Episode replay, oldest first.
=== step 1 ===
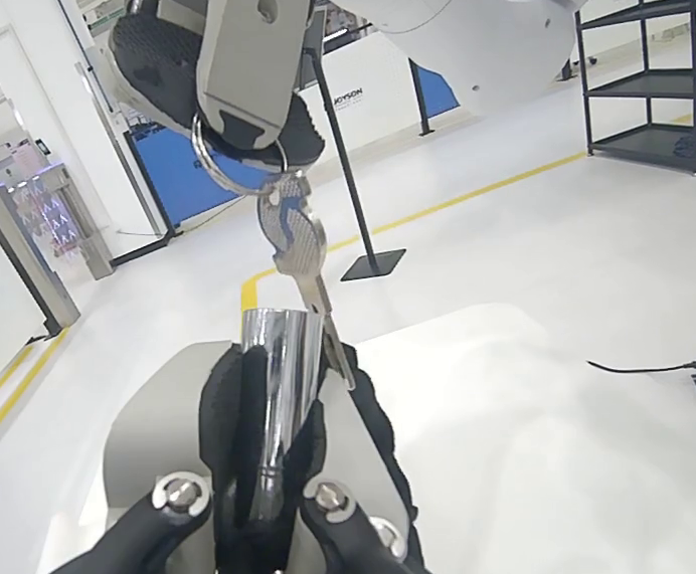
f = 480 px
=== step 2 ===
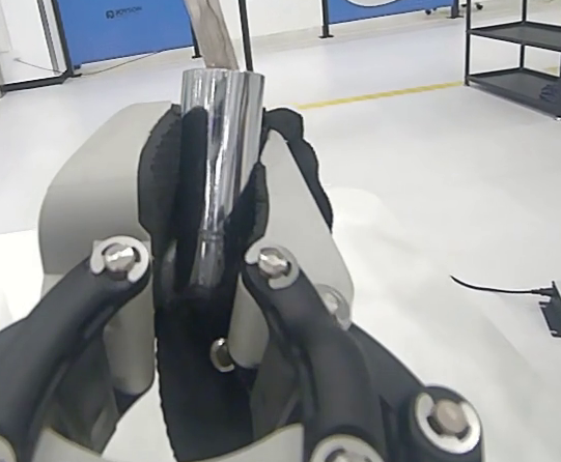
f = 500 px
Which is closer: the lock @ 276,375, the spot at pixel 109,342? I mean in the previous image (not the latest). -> the lock @ 276,375
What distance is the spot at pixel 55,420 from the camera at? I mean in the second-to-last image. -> 7.1 ft
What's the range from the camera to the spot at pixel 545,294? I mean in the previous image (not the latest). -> 6.6 ft
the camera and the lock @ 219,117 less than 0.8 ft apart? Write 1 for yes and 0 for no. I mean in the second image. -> 1
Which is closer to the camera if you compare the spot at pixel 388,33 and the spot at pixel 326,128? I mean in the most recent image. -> the spot at pixel 326,128
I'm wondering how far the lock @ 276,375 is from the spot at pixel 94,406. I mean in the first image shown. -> 8.1 ft
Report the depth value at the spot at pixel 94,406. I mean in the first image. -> 7.1 ft
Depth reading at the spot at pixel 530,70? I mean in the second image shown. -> 10.5 ft
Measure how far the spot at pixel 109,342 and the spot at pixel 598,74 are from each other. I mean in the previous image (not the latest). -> 15.2 ft
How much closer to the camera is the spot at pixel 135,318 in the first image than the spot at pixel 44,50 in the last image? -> 4.3 ft
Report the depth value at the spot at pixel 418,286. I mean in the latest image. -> 1.7 ft
